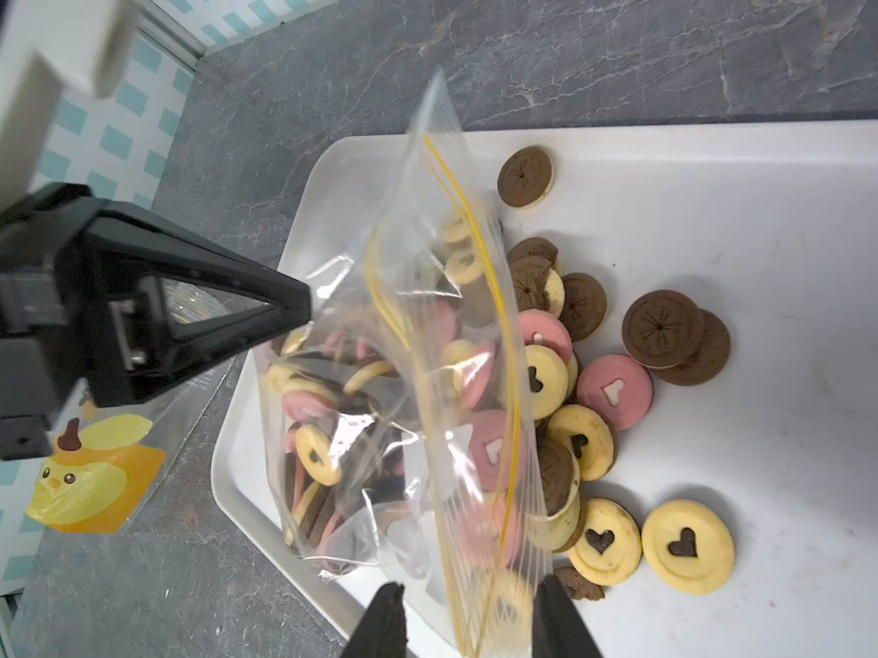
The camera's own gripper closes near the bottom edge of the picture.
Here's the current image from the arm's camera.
(1) Determine the left-right offset of the tray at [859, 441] from the fingertips. Reply in plain English.
Solution: Measured sideways from the fingers, the position of the tray is 134 mm right.
(2) From the fingertips, how far forward (along the gripper axis) is the tray? Reply in plain English.
Solution: Projected onto the approach axis, the distance from the fingertips to the tray comes to 59 mm.
